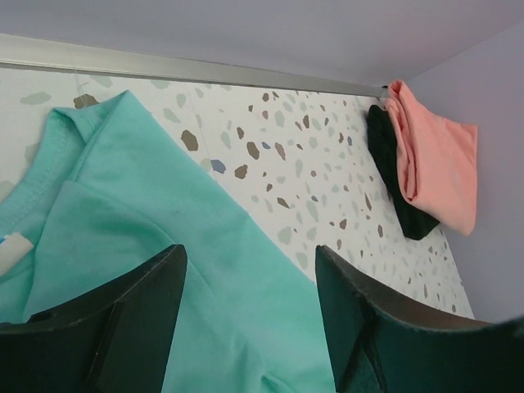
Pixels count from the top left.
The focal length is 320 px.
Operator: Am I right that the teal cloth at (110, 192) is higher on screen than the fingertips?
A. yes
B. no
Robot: A.
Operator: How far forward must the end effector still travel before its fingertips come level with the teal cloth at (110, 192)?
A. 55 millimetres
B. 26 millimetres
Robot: A.
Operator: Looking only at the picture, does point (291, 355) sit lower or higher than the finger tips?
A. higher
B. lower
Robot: B.
